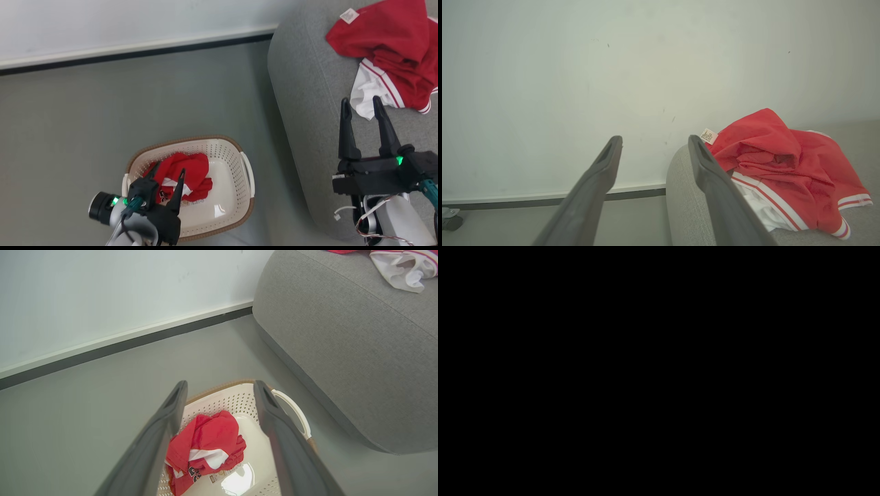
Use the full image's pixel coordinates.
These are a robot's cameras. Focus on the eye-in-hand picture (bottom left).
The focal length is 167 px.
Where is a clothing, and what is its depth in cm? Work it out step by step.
Location: (205, 441)
Edge pixels: (187, 424), (213, 473)
Size in the image = sqrt((213 - 187)^2 + (473 - 424)^2) = 55 px
Actual size ≈ 11.5 cm
Depth = focal length * actual size / size in the image = 167 * 11.5 / 55 = 34.9 cm
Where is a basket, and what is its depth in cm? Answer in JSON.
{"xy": [239, 400], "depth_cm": 41.8}
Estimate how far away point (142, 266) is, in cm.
41.5
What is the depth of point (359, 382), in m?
0.327
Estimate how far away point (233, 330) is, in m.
0.668
